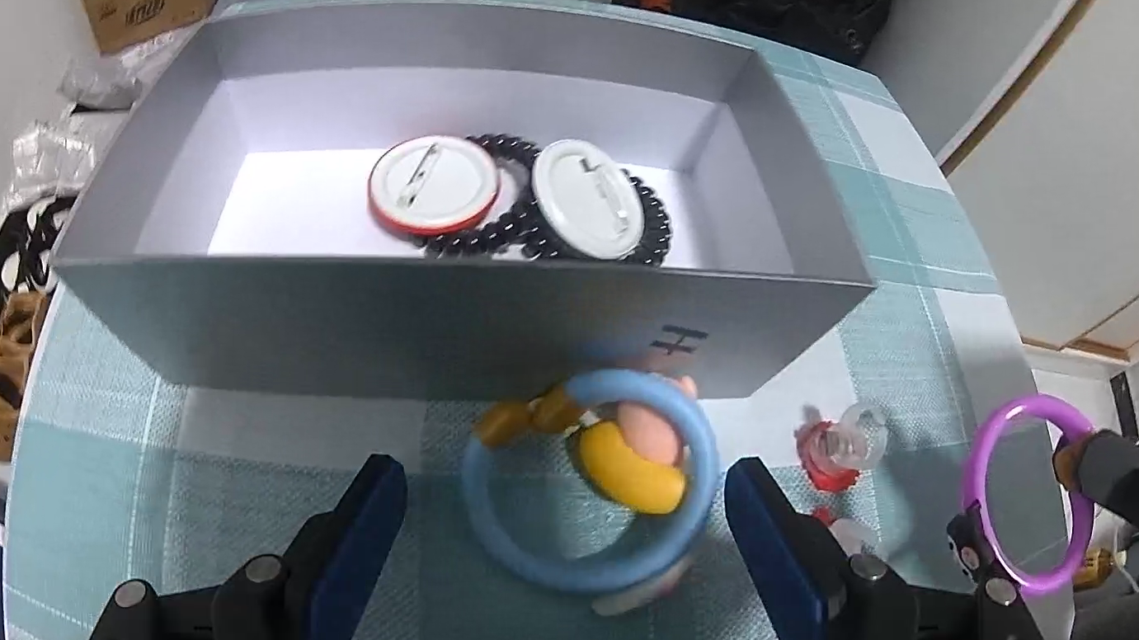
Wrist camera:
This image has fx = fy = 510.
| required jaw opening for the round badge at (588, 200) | 4 cm |
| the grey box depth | 14 cm |
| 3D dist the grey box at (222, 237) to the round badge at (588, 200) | 12 cm |
